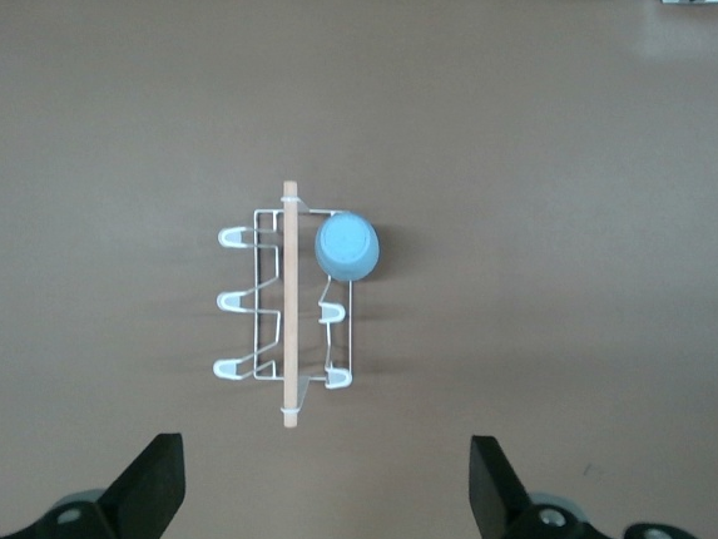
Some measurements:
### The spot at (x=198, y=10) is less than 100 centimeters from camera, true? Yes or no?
Yes.

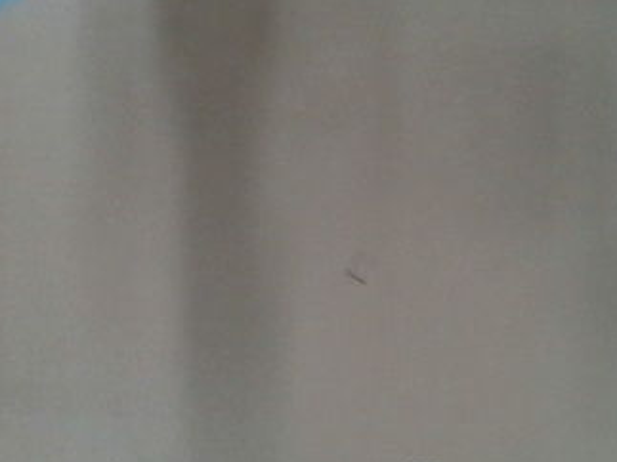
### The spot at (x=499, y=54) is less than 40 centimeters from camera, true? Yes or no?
No.

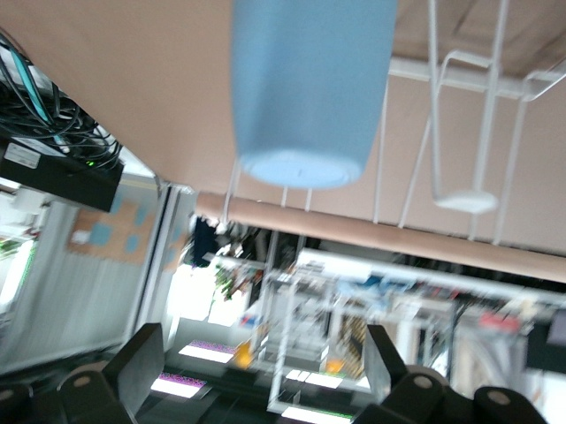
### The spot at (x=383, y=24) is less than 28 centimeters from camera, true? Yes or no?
Yes.

